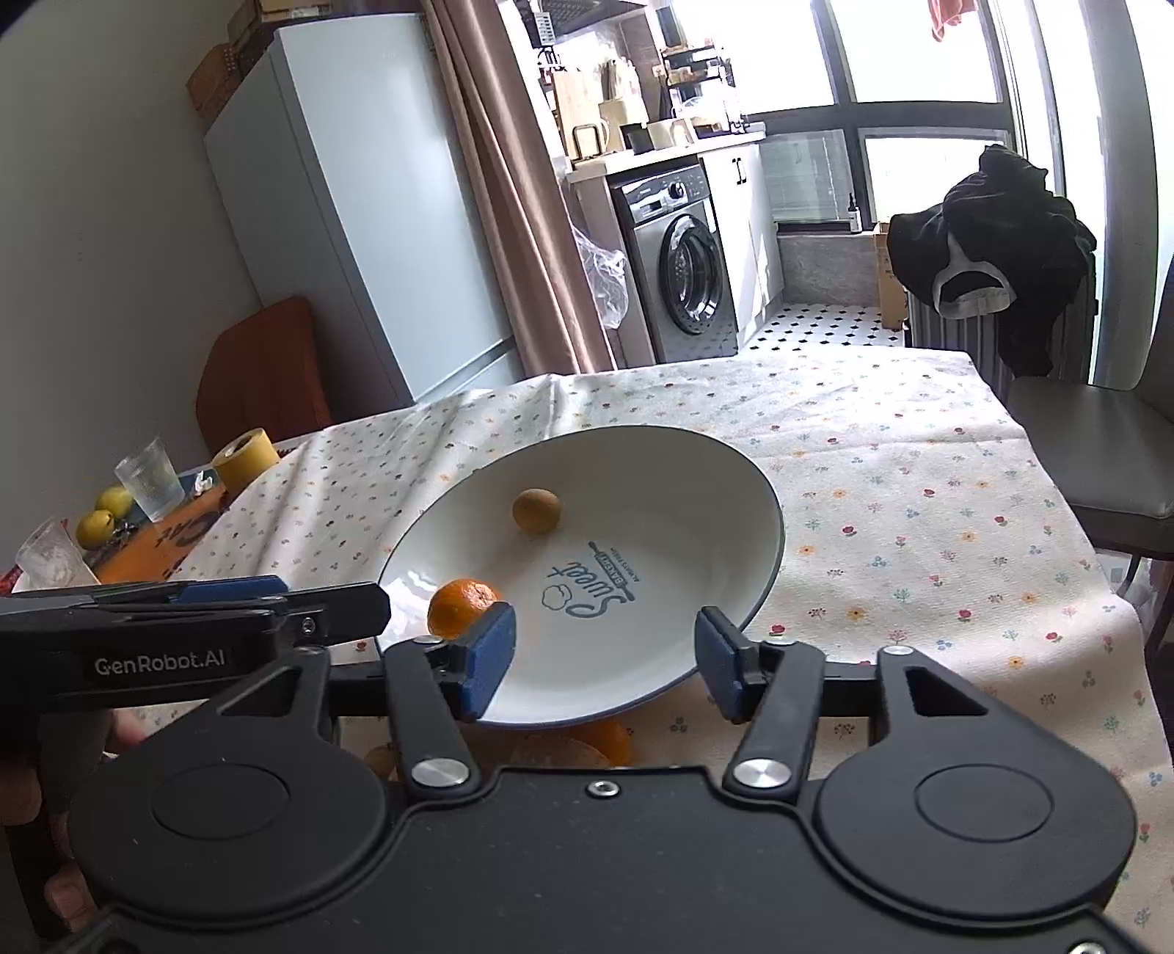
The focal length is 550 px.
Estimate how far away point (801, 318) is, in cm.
241.3
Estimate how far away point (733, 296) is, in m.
2.108
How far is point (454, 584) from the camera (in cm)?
25.4
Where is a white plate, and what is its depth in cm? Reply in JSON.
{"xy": [705, 470], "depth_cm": 29.8}
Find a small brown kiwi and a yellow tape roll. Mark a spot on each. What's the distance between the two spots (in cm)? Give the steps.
Small brown kiwi: at (536, 511), depth ≈ 32.2 cm
Yellow tape roll: at (246, 459), depth ≈ 53.3 cm
Gap across the image ≈ 37.2 cm
Depth gap = 53.3 - 32.2 = 21.1 cm
Distance = √(gap across the image² + depth gap²) = √(37.2² + 21.1²) = 42.8 cm
